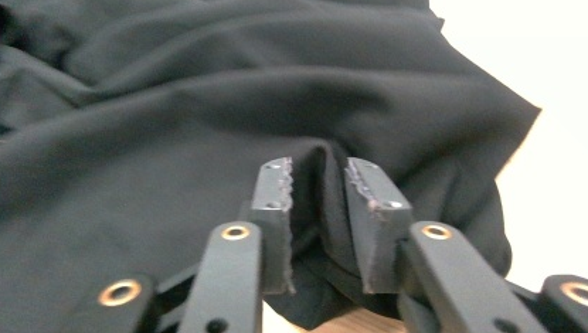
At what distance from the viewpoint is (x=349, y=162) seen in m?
0.113

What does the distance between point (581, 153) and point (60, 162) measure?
10.72 inches

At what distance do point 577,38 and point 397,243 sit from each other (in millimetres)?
203

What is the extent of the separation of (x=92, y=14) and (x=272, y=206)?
0.759 feet

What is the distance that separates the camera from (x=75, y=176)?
0.574ft

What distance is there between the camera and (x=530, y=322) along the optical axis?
4.6 centimetres

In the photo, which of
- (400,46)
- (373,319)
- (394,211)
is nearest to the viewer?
(394,211)

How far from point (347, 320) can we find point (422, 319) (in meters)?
0.057

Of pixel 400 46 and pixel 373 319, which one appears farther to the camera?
pixel 400 46

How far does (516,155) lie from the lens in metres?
0.146

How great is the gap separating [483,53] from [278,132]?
138mm

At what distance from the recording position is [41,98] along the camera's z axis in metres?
0.204

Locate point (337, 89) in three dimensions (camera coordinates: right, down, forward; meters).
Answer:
(0.020, -0.035, 0.142)

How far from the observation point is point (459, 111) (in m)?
0.134

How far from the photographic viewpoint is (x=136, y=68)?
0.189 m

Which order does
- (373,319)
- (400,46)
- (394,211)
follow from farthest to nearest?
(400,46)
(373,319)
(394,211)

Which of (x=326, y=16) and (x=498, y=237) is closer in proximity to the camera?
(x=498, y=237)

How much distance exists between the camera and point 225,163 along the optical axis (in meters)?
0.165

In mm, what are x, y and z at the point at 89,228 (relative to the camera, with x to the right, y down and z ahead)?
(-108, 33, 161)

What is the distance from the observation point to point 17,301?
14.1 centimetres

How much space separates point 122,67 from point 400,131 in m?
0.177

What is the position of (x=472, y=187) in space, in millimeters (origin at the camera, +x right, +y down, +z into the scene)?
(76, 9, 131)

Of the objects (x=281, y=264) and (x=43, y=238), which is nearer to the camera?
(x=281, y=264)
